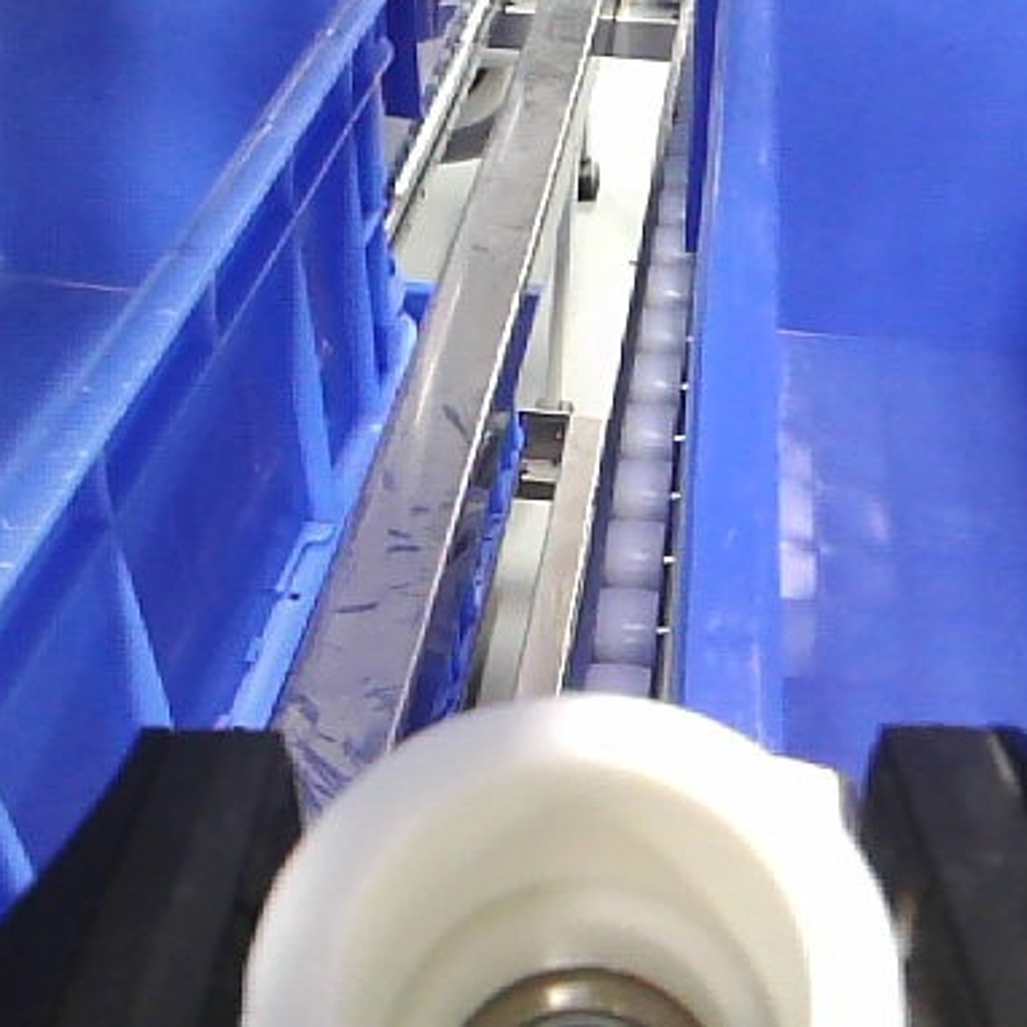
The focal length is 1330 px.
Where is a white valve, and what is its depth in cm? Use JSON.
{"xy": [522, 880], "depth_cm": 10.3}
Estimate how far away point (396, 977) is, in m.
0.096
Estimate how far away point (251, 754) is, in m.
0.105
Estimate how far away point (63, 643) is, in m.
0.283
